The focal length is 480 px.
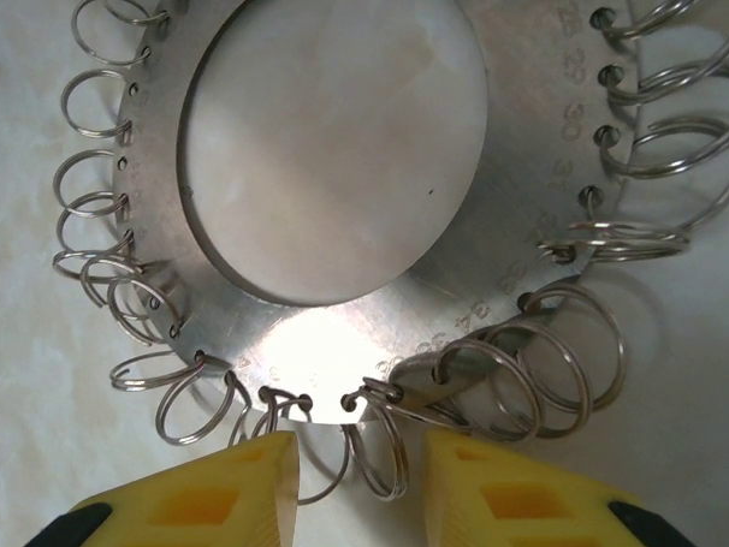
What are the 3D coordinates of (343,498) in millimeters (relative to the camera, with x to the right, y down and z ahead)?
(-5, 52, 109)

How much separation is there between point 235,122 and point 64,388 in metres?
0.105

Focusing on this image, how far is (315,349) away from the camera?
0.373ft

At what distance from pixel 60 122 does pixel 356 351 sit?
0.137 metres

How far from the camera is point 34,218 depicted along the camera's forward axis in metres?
0.165

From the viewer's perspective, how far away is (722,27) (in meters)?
0.083

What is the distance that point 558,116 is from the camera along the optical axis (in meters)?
0.094

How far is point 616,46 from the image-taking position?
0.295ft

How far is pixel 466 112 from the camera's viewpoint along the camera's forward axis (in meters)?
0.102

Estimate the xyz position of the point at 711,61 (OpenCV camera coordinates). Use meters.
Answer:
(0.061, -0.037, 0.084)

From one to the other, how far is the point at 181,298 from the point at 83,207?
0.055m

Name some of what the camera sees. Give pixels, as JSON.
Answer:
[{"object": "keyring", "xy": [395, 453]}]

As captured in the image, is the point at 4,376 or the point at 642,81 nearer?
the point at 642,81

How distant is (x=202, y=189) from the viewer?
0.132m

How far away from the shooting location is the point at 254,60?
0.417ft

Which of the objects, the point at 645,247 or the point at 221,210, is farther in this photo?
the point at 221,210

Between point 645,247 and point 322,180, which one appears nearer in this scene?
point 645,247

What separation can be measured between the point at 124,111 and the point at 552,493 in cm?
15.5
